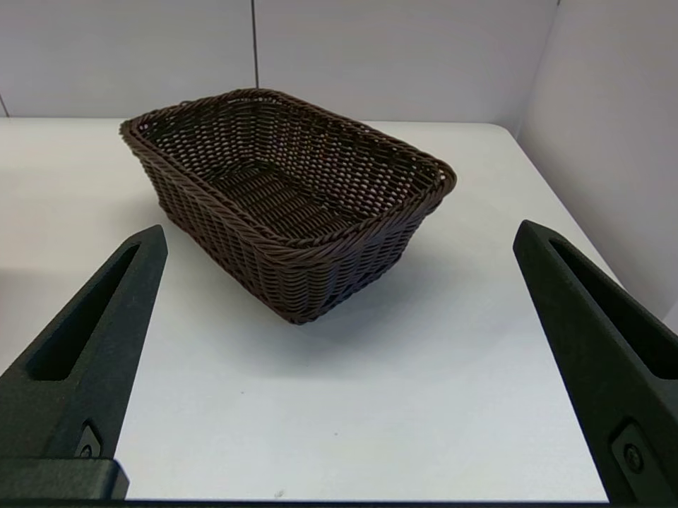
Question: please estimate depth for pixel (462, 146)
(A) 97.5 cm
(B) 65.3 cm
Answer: (B)

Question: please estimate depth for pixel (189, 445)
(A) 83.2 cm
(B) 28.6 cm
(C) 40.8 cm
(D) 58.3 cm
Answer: (B)

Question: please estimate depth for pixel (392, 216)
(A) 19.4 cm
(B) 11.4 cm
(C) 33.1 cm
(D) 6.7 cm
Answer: (C)

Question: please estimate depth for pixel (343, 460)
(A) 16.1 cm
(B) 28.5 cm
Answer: (B)

